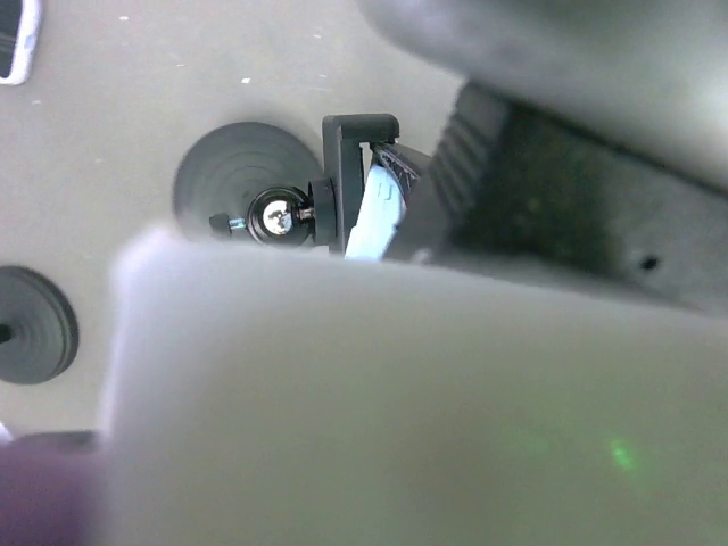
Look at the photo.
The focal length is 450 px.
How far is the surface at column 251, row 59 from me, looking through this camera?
Depth: 0.326 m.
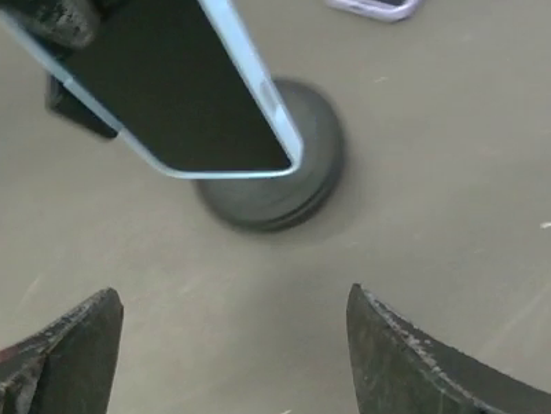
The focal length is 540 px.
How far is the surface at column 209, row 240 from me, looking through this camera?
Depth: 0.372 m.
